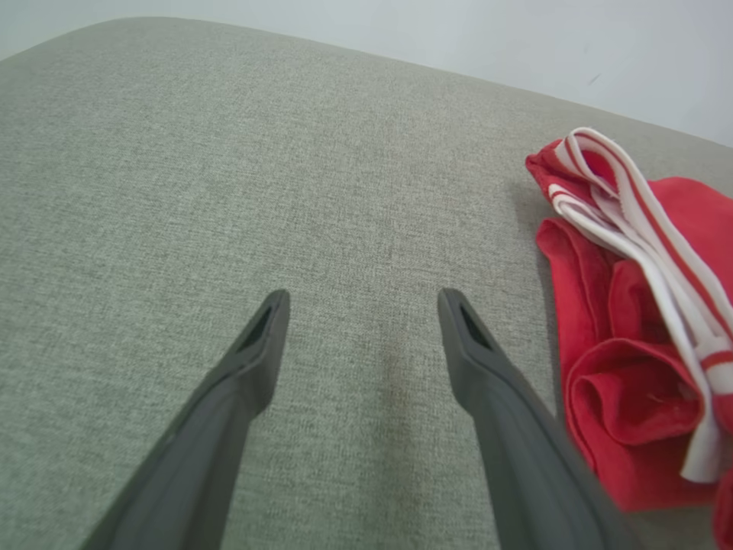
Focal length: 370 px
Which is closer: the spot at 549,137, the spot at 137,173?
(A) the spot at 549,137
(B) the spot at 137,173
B
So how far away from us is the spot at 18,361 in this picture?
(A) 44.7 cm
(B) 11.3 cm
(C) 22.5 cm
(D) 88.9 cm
B
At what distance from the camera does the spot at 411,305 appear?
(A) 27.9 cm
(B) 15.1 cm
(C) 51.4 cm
B
